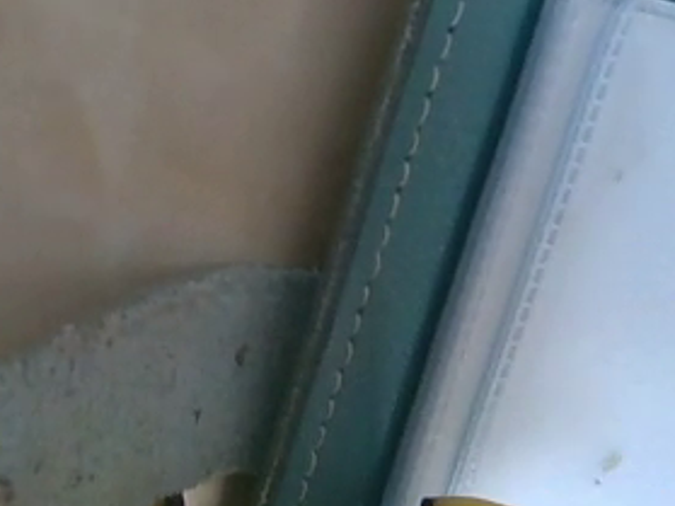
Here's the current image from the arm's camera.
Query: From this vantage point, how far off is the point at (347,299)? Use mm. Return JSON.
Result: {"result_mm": 87}
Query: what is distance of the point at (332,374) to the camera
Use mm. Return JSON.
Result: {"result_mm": 90}
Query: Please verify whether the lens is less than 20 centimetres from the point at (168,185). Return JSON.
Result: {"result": true}
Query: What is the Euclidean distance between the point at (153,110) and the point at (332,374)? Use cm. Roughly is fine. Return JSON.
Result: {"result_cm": 3}
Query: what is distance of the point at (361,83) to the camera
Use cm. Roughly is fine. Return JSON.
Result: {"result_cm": 9}
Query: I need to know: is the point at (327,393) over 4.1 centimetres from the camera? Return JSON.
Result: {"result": true}
